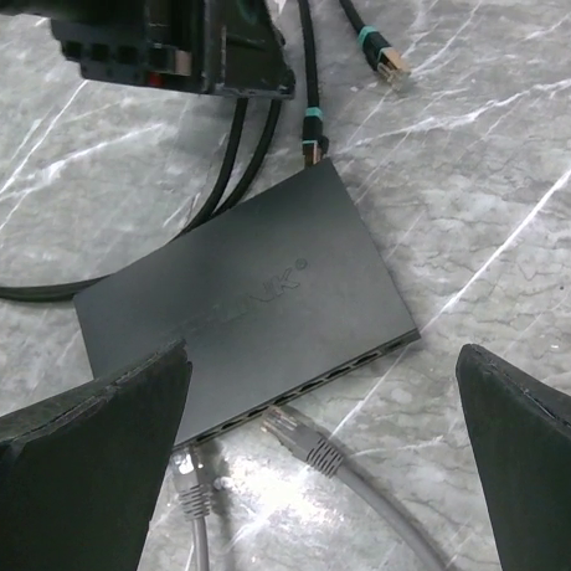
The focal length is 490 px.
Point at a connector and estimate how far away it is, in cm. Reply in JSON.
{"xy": [308, 446], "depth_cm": 23.4}
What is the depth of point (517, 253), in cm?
23.9
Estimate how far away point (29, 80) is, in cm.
35.0
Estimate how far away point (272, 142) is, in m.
0.287
